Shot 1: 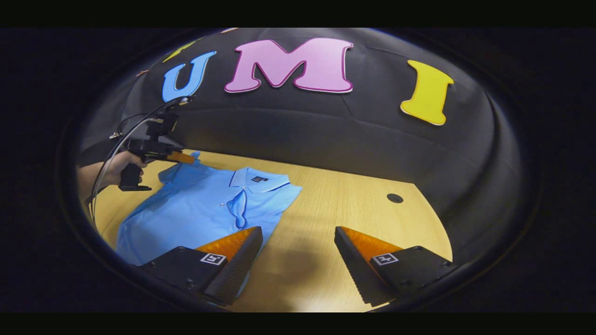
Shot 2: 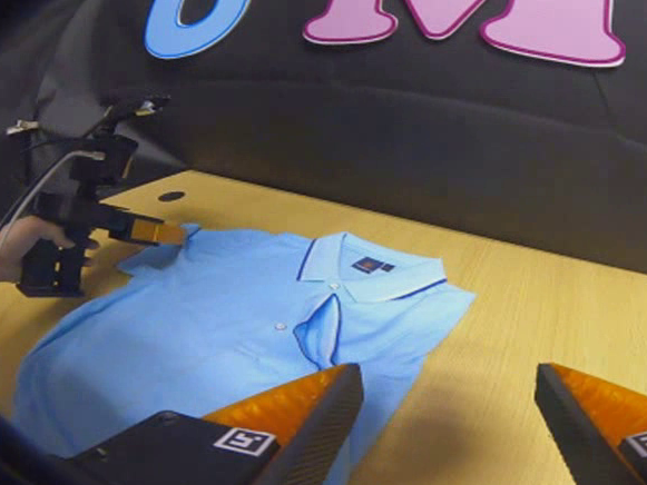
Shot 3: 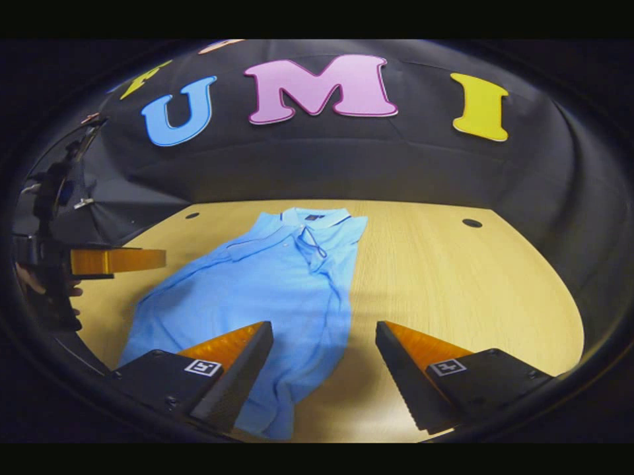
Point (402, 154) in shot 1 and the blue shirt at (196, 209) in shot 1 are 0.660 meters apart.
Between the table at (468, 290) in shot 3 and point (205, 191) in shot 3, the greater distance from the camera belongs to point (205, 191) in shot 3.
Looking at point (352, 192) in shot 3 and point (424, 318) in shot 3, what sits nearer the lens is point (424, 318) in shot 3.
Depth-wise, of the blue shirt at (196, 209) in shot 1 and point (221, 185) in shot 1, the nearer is the blue shirt at (196, 209) in shot 1.
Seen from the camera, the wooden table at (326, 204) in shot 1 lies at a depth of 0.331 meters.
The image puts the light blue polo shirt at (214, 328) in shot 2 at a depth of 0.341 meters.
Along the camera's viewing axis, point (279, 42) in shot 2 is 0.421 meters out.
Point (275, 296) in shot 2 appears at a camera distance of 0.380 meters.
